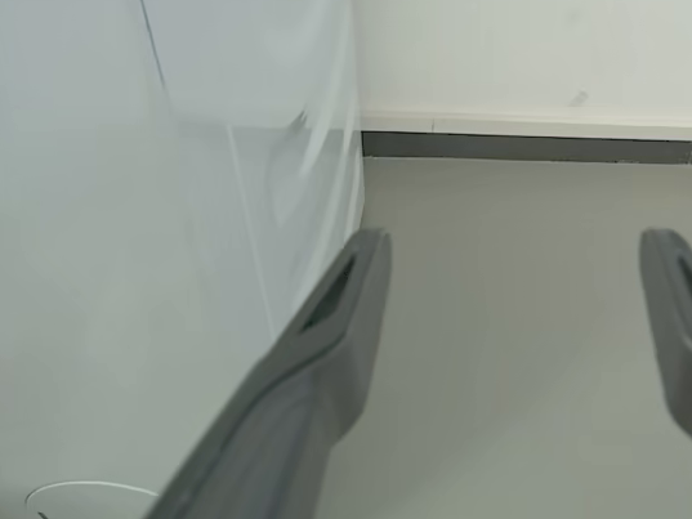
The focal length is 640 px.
Range to the spot at <509, 397>? -> 25.6 inches.
does the spot at <625, 459> exceed 9.2 inches in distance from the camera -> Yes.
Which is farther away in this picture, the spot at <21, 173> or the spot at <222, 477>? -> The spot at <21, 173>.
Tell me the distance from the camera to the spot at <99, 348>. -> 14.9 inches.
Give the depth of the spot at <128, 438> relative to the camera. -> 17.2 inches.
Depth reading at the spot at <521, 233>? -> 33.0 inches.
